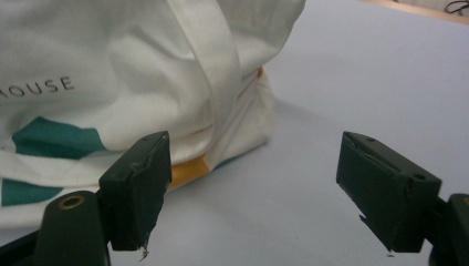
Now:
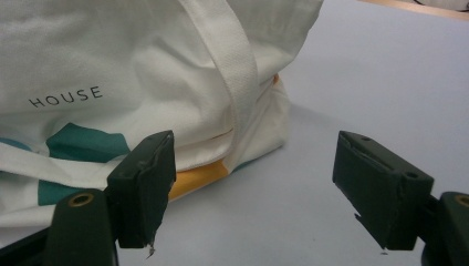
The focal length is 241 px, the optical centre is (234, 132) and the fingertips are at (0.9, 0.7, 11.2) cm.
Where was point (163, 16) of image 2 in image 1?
[141, 3]
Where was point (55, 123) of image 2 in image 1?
[22, 117]
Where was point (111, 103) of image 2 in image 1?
[83, 95]
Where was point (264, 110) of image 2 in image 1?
[248, 105]
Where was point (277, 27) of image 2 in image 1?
[261, 18]
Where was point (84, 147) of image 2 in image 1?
[54, 143]
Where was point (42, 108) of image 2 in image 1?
[5, 99]
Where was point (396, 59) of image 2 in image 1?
[383, 57]
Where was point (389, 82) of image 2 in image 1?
[377, 80]
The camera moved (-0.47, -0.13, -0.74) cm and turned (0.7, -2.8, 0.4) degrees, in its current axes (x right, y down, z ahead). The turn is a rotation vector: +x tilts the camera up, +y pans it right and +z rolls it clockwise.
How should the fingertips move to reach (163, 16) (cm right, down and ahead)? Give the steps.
In image 1: (141, 3)
Lens distortion: small
With the camera's turn undone = (141, 3) rotated by (-0.7, 2.8, -0.4) degrees = (154, 10)
Shift in x = 154 − 163 = -9 px, too small to triangulate
Estimated depth ≈ 17.1 cm
Right of the camera = (x − centre x) × depth / focal length = (163 − 234) × 17.1 / 241 = -5.0 cm
Down from the camera = (y − centre y) × depth / focal length = (16 − 132) × 17.1 / 241 = -8.2 cm
From the fingertips = (right, down, depth) − fingertips = (-5.0, -8.2, 17.1) − (0.9, 0.7, 11.2) = (-5.9, -8.9, 5.9) cm
If I closed now, would that point be between the fingertips? no
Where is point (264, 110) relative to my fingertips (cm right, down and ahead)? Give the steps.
In image 1: (248, 105)
Lens distortion: small
With the camera's turn undone = (248, 105) rotated by (-0.7, 2.8, -0.4) degrees = (260, 108)
Shift in x = 260 − 264 = -4 px, too small to triangulate
Estimated depth ≈ 21.7 cm
Right of the camera = (x − centre x) × depth / focal length = (264 − 234) × 21.7 / 241 = 2.7 cm
Down from the camera = (y − centre y) × depth / focal length = (110 − 132) × 21.7 / 241 = -2.0 cm
From the fingertips = (right, down, depth) − fingertips = (2.7, -2.0, 21.7) − (0.9, 0.7, 11.2) = (1.8, -2.7, 10.5) cm
If I closed now, would that point be between the fingertips? no
